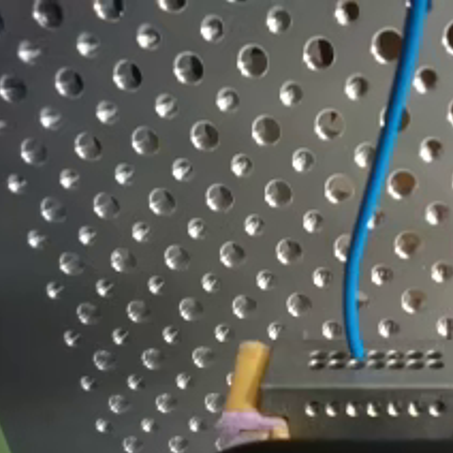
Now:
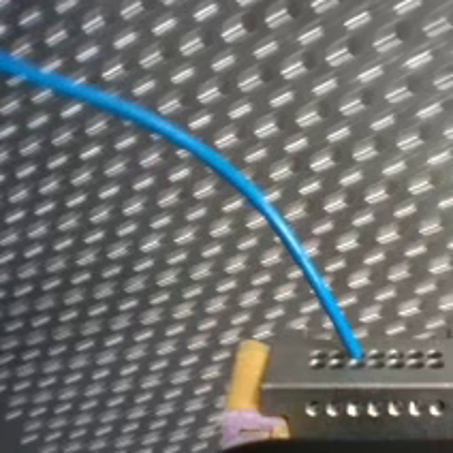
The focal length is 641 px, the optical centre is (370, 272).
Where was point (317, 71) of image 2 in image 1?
out of view
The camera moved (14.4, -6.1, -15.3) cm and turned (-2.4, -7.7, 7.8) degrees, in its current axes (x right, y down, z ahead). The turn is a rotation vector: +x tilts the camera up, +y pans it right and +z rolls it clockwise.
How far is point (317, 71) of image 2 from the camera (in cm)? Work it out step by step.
Same point in image 1: out of view, so can't triangulate
Depth ≈ 26.4 cm
